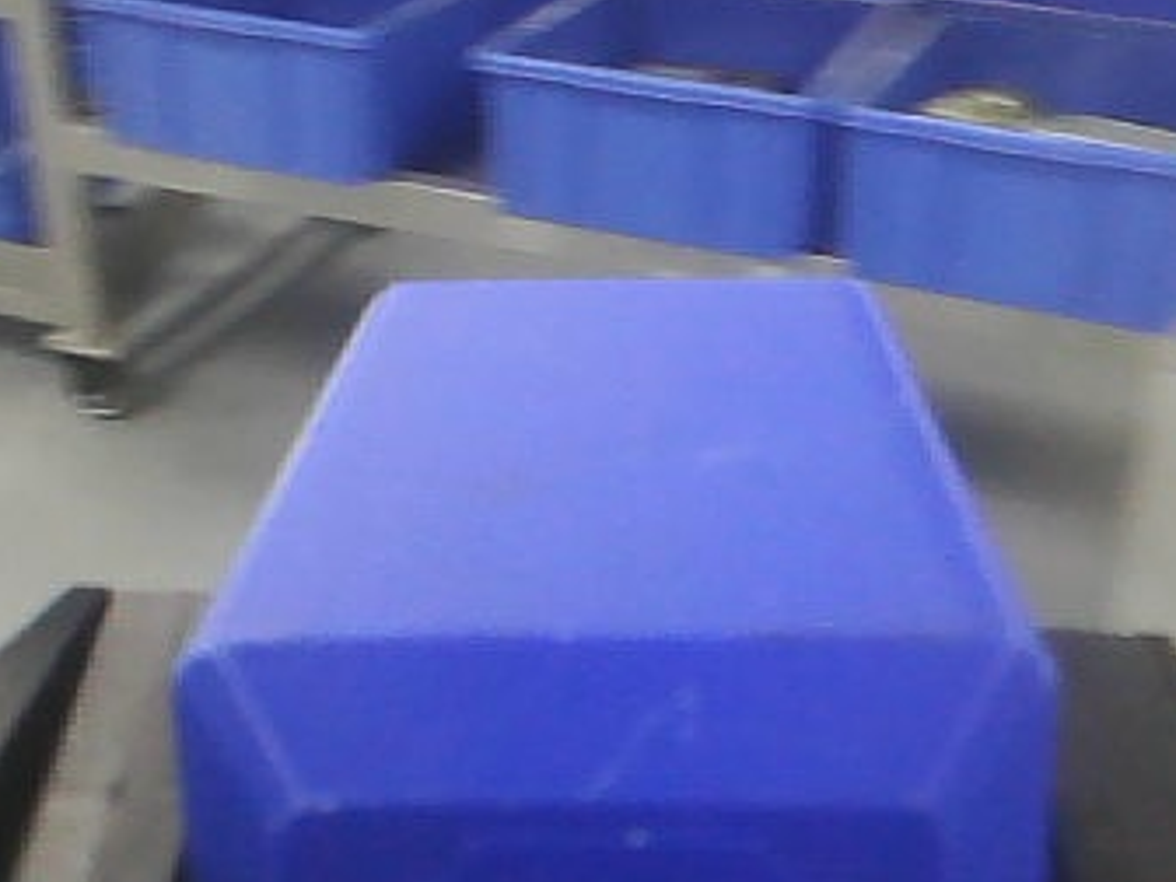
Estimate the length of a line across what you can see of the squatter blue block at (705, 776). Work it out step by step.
Actual size ≈ 4.3 cm
Opposite edges: (183, 776), (1051, 776)
Size in pixels = 1051 − 183 = 868 px
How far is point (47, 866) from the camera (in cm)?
9.1
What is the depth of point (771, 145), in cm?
158.0
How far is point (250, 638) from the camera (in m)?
0.086
